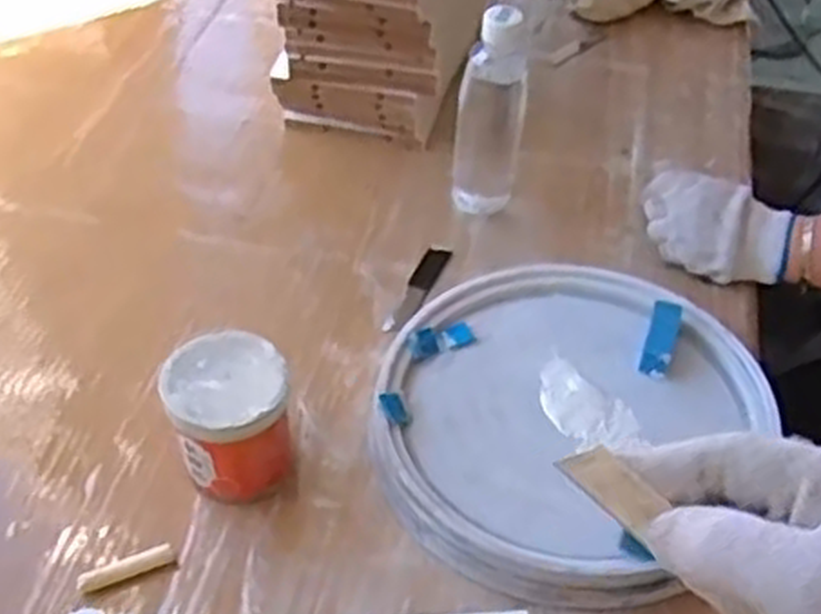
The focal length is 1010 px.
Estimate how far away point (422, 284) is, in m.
0.867
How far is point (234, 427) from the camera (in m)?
0.667
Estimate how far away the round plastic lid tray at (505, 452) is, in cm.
76.0
